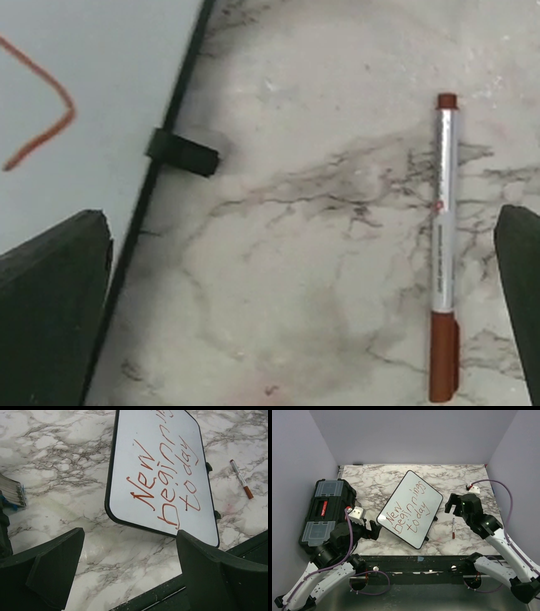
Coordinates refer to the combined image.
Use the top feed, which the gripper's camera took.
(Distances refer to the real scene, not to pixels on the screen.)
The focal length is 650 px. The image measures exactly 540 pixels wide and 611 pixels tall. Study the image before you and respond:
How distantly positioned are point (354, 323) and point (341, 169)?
7.4 centimetres

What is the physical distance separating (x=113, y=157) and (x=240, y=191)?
6.3 cm

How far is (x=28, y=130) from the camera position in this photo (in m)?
0.273

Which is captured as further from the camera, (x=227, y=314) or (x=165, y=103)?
(x=227, y=314)

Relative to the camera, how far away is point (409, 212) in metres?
0.306

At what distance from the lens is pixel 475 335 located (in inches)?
12.04

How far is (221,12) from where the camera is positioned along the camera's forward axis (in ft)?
1.022

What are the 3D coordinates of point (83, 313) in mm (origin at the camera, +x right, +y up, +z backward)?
(-37, -22, -137)

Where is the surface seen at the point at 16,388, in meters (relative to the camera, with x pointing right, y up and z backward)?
(-0.039, -0.028, -0.108)

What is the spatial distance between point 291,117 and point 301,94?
0.48 inches

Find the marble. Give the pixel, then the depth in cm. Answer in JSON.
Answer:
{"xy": [374, 260], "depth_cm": 31.0}

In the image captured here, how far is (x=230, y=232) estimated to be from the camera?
32.1 centimetres

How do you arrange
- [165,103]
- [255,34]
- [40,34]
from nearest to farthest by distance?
[40,34] → [165,103] → [255,34]

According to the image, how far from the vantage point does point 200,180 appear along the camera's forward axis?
321mm

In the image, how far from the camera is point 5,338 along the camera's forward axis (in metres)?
0.104

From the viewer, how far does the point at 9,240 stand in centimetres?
28.0

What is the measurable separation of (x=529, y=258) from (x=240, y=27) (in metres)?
0.223

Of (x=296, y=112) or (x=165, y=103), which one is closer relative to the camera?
(x=165, y=103)
